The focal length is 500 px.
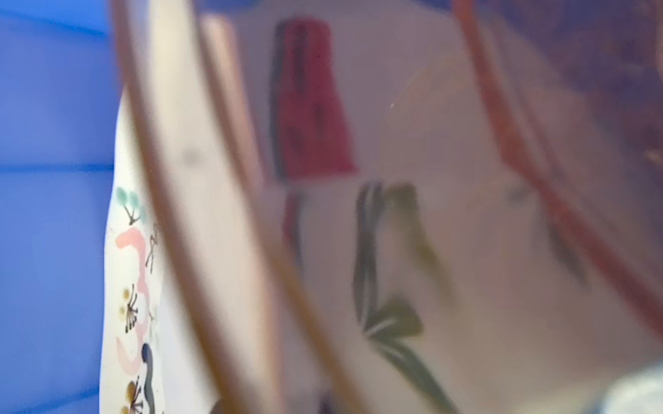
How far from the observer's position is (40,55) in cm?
20.0

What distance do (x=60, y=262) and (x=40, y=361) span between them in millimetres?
39

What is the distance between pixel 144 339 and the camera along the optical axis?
0.20 metres

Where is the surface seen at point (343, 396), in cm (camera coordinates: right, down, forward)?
(0.1, 3.2, 9.7)

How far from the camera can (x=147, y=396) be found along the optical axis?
0.20 meters

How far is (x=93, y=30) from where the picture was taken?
21.3 cm

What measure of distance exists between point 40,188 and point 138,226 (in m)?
0.05

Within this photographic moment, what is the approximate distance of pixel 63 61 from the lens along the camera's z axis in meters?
0.21

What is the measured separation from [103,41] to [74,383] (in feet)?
0.48

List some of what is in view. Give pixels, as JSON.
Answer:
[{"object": "clear tumbler", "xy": [575, 97]}]

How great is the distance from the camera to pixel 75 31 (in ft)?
0.69

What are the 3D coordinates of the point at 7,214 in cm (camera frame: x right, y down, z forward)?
(-13.5, 0.3, 19.7)

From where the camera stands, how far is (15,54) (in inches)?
7.60

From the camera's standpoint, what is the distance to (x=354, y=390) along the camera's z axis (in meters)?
0.10
